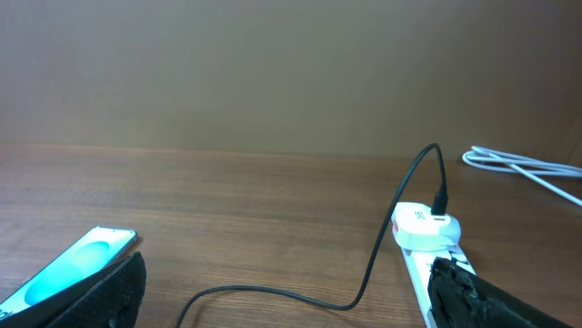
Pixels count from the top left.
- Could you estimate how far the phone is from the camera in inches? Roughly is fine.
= 14
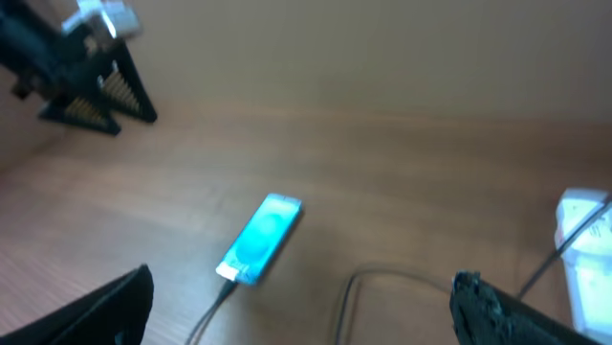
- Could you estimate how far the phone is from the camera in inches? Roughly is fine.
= 17
